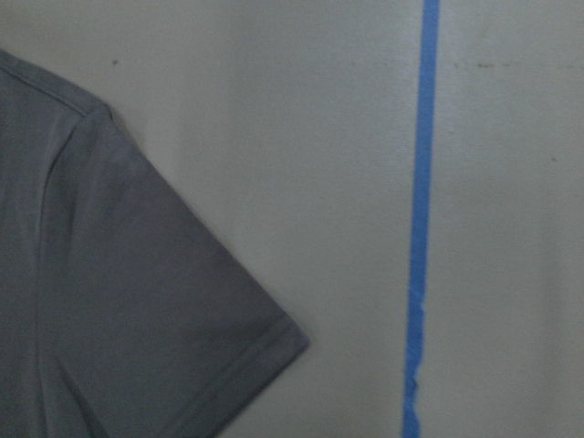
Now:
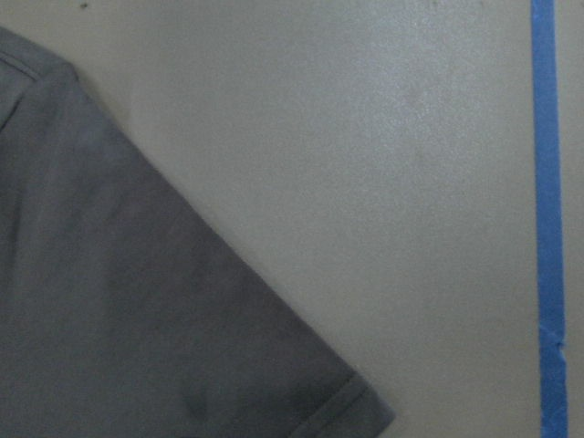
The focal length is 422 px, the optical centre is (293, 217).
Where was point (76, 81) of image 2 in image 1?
[110, 117]
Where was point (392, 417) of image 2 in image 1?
[309, 342]
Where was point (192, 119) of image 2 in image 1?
[187, 144]
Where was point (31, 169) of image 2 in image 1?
[81, 177]
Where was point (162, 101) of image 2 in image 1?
[168, 132]
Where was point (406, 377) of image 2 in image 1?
[319, 318]
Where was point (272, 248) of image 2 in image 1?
[237, 233]
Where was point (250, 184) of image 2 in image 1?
[224, 190]
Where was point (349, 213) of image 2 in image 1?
[289, 210]
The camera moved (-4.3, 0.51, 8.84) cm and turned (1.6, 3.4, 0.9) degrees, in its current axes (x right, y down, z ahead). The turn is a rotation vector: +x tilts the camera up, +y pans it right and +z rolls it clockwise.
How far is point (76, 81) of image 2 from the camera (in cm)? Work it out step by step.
Match in image 1: (110, 117)
Lens distortion: small
Corrected for the turn = (110, 117) rotated by (-1.6, -3.4, -0.9) degrees = (79, 130)
Disparity in y = 130 - 81 = 49 px
Pixels from centre = 130 - 217 = -87 px
Depth = (focal length * move down - pixels from centre * move ahead) / disparity = (422 * 0.51 - (-87) * 8.84) / 49 = (215.22 - (-769.08)) / 49 = 984.3 / 49 = 20.1 cm
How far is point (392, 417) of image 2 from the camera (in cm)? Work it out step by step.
Match in image 1: (309, 342)
Lens distortion: small
Corrected for the turn = (309, 342) rotated by (-1.6, -3.4, -0.9) degrees = (286, 355)
Disparity in x = 286 - 392 = -106 px
Pixels from centre = 286 - 293 = -7 px
Depth = (focal length * move right - pixels from centre * move ahead) / disparity = (422 * (-4.3) - (-7) * 8.84) / (-106) = (-1814.6 - (-61.88)) / (-106) = -1752.72 / (-106) = 16.5 cm
